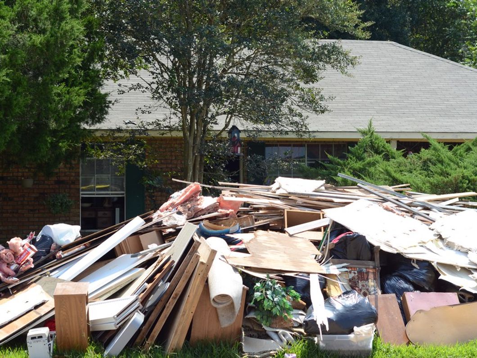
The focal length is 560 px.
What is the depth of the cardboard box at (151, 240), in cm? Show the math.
Edge pixels: (140, 242), (162, 236)
Physical size ≈ 27.6 cm
Apparent size = √((162 - 140)² + (242 - 236)²) = 23 px
Depth = focal length · physical size / apparent size = 560 · 27.6 / 23 = 672.0 cm
